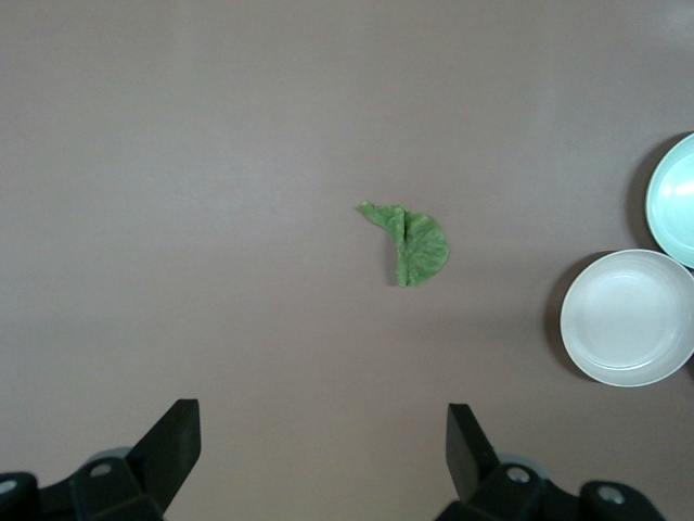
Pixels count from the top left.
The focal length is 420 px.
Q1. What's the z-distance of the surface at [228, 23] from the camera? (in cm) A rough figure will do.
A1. 59 cm.

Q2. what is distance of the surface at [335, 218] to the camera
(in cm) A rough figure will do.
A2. 62 cm.

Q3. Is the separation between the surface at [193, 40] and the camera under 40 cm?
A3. No.

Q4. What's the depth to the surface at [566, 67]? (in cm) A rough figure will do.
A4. 58 cm.

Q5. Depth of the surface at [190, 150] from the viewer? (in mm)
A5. 616 mm.

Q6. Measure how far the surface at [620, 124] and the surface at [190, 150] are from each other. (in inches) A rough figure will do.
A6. 24 in.

